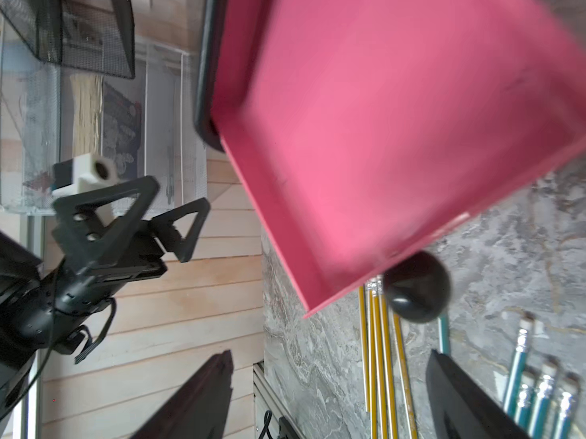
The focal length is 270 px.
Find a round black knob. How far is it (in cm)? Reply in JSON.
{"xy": [416, 282], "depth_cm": 11.2}
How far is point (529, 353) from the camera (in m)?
0.176
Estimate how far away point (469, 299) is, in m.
0.211
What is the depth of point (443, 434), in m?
0.082
